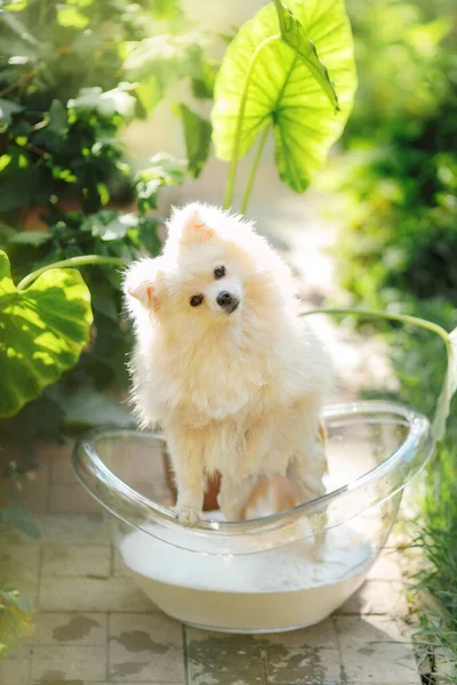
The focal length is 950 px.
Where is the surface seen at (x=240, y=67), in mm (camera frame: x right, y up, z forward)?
(27, 629, 2184)

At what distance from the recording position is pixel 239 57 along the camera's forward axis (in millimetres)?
2176

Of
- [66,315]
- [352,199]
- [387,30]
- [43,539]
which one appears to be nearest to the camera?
[66,315]

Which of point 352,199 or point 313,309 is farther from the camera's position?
point 352,199

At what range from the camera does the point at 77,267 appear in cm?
249

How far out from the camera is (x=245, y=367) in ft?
6.16

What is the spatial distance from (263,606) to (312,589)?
117mm

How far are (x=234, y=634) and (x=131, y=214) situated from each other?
3.51ft

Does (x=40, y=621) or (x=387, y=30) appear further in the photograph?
(x=387, y=30)

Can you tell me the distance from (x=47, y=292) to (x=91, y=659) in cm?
83

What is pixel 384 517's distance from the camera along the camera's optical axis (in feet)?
7.47

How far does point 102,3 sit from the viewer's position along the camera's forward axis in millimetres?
2629

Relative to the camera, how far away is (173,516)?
2.07m

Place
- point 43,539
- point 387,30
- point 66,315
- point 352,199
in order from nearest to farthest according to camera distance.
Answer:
point 66,315, point 43,539, point 352,199, point 387,30

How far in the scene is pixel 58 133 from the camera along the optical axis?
2418 mm

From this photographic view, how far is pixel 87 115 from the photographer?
2453 millimetres

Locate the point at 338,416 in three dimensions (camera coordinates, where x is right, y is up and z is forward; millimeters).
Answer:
(297, -198, 2564)

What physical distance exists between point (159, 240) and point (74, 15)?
0.68m

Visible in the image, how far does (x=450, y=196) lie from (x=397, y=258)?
51 centimetres

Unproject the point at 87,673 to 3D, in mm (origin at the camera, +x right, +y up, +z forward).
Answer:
(-311, -729, 2102)

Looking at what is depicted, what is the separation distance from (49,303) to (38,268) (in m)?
0.28

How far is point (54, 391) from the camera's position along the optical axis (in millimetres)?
2684

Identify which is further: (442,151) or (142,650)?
(442,151)
